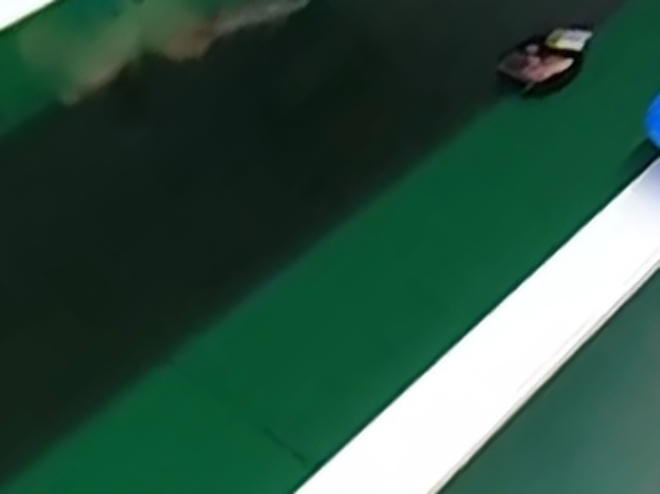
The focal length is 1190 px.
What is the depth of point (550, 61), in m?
0.670
